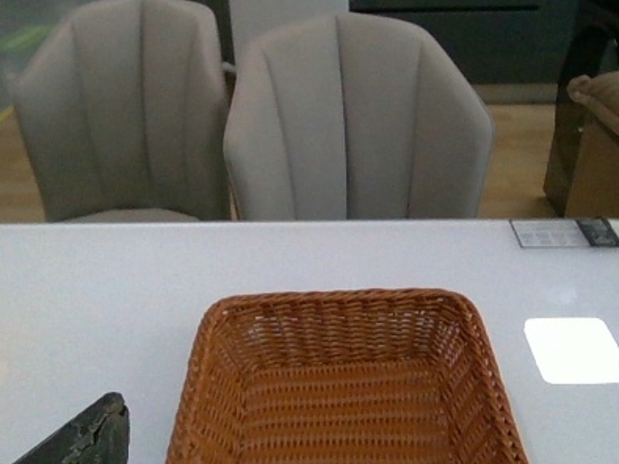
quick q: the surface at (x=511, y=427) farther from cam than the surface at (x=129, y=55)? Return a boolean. False
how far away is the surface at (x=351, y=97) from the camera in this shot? Approximately 1075 mm
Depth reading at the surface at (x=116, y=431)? Approximately 93 mm
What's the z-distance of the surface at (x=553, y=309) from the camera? Approximately 668 mm
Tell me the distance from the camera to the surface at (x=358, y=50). Approximately 1053 mm
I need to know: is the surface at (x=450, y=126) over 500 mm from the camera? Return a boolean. True
